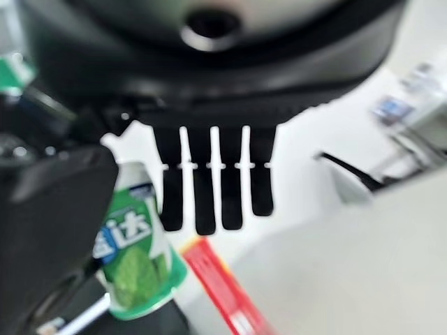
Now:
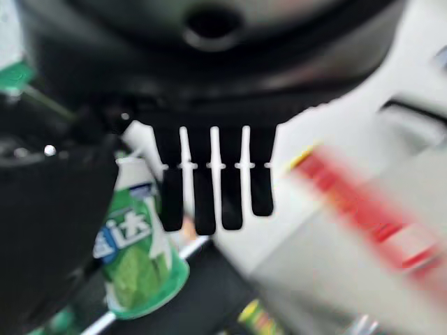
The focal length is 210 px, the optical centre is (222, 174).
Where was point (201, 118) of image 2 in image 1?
on the gripper
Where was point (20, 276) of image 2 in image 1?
on the gripper
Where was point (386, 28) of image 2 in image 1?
on the gripper
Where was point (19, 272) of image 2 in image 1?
on the gripper
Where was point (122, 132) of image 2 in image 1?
on the gripper
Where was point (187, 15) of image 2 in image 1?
on the gripper
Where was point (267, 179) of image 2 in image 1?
on the gripper
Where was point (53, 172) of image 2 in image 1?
on the gripper
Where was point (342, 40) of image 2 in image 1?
on the gripper
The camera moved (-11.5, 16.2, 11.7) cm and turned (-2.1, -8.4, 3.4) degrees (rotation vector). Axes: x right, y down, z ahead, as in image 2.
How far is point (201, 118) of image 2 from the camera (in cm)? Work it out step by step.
Same point in image 1: it moves with the camera, so can't triangulate
Depth by eye ≈ 7.3 cm
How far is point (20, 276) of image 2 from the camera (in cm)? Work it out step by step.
Same point in image 1: it moves with the camera, so can't triangulate
Depth by eye ≈ 5.5 cm
